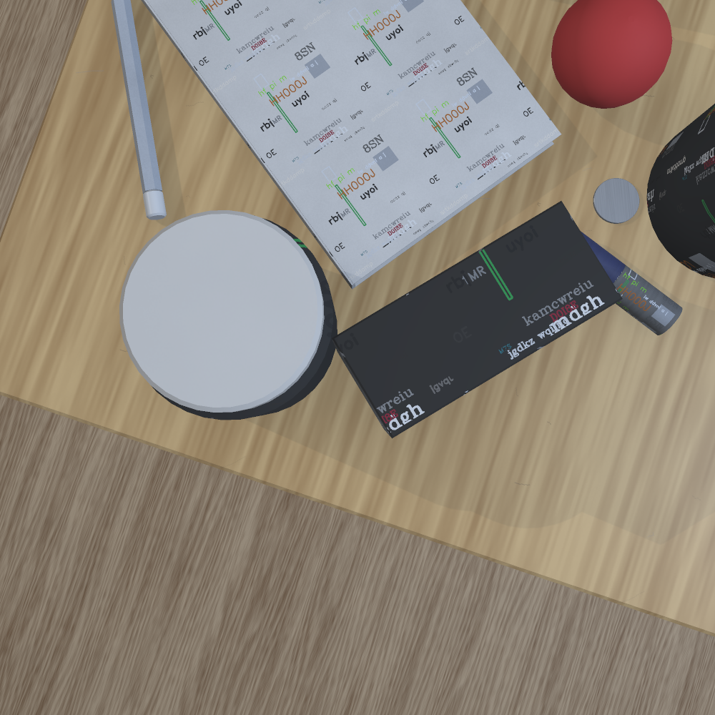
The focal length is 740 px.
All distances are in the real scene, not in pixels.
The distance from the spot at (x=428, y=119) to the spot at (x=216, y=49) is 5 inches.
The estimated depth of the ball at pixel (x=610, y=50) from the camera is 14 inches.
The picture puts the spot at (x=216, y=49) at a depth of 15 inches.
